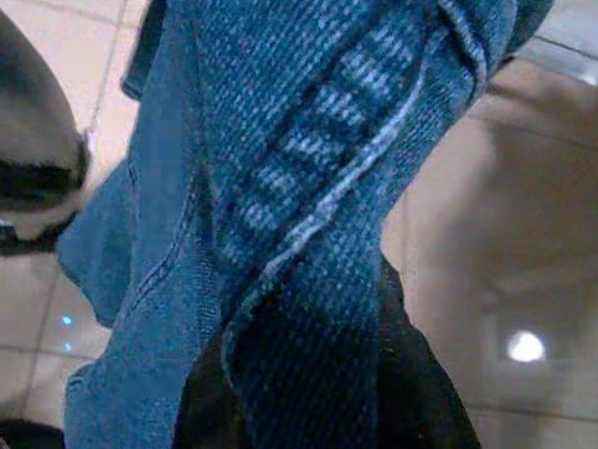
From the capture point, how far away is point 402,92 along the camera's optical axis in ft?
0.204

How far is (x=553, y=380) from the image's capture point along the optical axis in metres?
0.917

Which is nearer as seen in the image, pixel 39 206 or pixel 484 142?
pixel 39 206

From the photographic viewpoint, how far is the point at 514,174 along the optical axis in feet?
3.220

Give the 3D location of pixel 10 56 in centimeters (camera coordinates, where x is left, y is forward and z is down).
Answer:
(17.2, 28.0, -10.0)

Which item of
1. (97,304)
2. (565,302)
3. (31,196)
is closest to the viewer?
(97,304)

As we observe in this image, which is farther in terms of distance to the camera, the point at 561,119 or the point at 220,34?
the point at 561,119

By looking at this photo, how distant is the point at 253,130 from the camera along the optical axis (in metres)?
0.061

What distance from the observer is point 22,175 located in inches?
14.83

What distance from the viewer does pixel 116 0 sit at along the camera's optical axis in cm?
81.0

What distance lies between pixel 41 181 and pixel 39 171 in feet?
0.034

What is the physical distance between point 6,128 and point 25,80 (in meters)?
0.036

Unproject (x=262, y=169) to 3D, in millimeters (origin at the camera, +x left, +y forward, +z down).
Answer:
(5, 60, -7)

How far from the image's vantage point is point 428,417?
6.0cm

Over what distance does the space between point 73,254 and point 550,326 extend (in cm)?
87.8

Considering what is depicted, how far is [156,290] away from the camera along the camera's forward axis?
0.465ft

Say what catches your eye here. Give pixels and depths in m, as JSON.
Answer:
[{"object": "denim", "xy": [298, 232], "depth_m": 0.059}]

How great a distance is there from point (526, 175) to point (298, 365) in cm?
103.3
